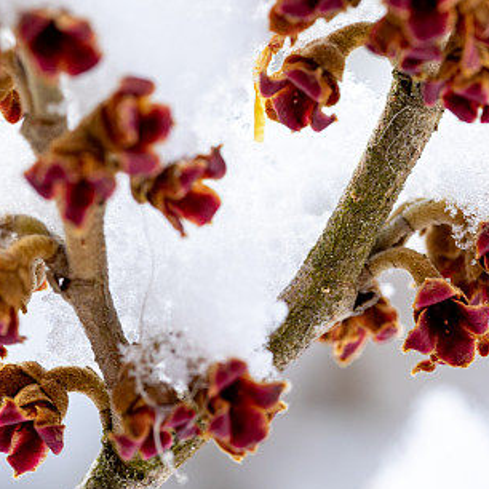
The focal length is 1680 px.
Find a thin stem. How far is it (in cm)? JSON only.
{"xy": [82, 243], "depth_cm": 12.0}
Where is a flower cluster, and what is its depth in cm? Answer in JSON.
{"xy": [411, 40], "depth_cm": 11.2}
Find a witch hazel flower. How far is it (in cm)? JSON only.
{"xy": [475, 280], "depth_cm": 13.2}
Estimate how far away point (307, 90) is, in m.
0.124
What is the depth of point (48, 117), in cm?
11.5
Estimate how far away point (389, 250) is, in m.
0.135
